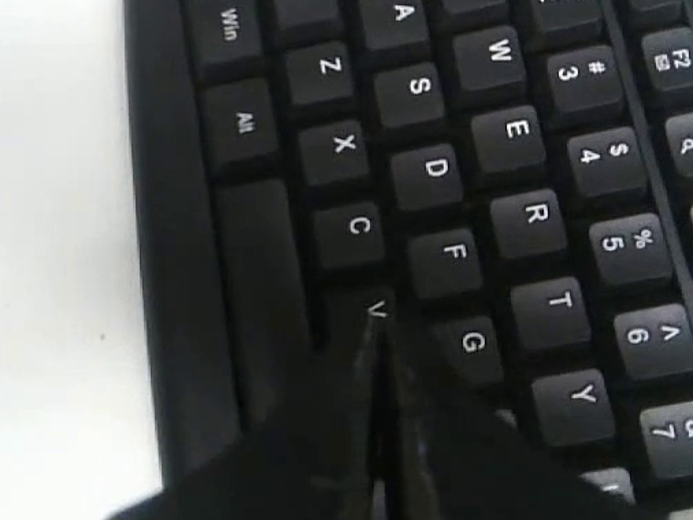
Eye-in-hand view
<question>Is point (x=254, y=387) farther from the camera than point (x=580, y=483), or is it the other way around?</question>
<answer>point (x=254, y=387)</answer>
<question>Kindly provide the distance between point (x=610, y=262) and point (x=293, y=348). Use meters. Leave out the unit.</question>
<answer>0.068</answer>
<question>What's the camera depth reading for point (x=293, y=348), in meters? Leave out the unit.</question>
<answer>0.145</answer>
